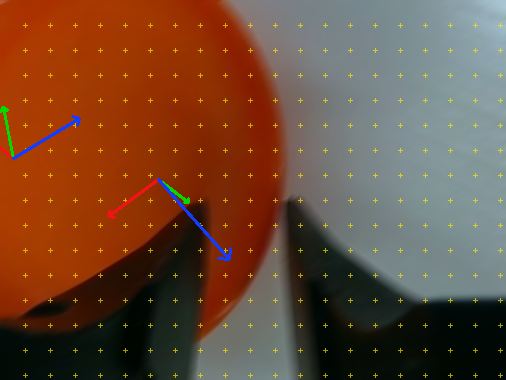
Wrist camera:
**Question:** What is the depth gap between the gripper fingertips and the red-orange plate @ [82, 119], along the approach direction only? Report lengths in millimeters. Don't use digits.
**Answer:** forty-one millimetres

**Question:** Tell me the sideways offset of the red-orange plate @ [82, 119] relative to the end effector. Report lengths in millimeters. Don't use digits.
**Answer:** left fifty-eight millimetres

